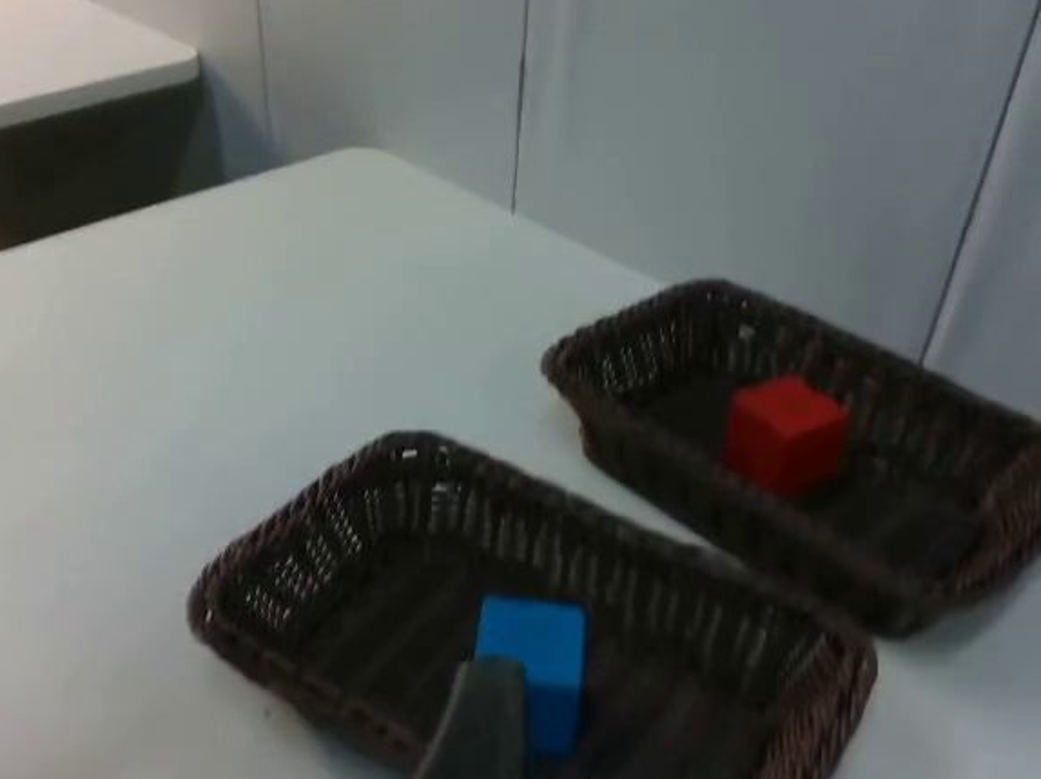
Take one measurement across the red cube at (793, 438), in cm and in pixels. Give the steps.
Actual size ≈ 7.2 cm
Opposite edges: (731, 407), (838, 461)
Apparent size = √((838 - 731)² + (461 - 407)²) = 120 px
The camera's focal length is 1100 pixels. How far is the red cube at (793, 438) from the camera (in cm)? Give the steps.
Distance from the camera = focal length × actual size / apparent size = 1100 × 7.2 / 120 = 66.0 cm
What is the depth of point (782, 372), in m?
0.751
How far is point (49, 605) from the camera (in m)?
0.606
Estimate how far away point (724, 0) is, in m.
0.780
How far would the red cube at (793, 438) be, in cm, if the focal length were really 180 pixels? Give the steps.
Distance from the camera = focal length × actual size / apparent size = 180 × 7.2 / 120 = 10.8 cm
